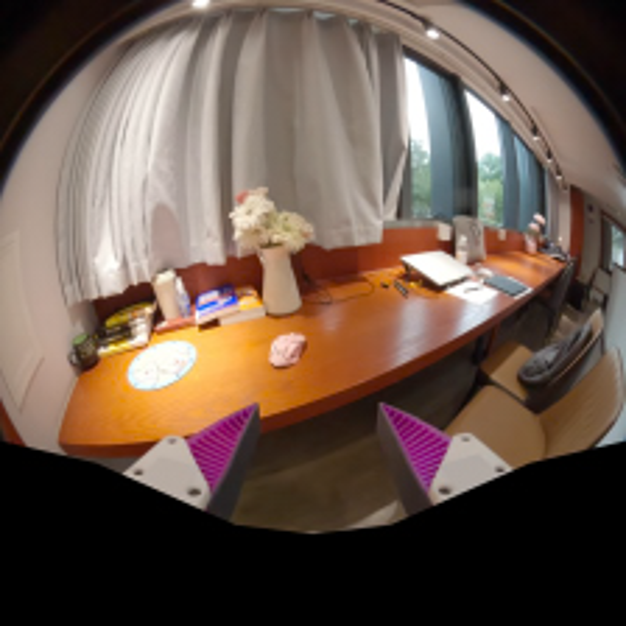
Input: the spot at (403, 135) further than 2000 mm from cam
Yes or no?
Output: no
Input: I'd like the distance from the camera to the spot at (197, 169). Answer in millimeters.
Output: Approximately 652 mm.
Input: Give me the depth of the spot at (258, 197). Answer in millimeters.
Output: The camera is 620 mm from the spot at (258, 197).
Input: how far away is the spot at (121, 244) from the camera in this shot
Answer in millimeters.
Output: It's 514 mm away.
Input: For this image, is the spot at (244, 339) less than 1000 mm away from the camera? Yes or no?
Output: yes
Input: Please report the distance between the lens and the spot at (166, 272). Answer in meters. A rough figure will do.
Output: Depth: 0.68 m.
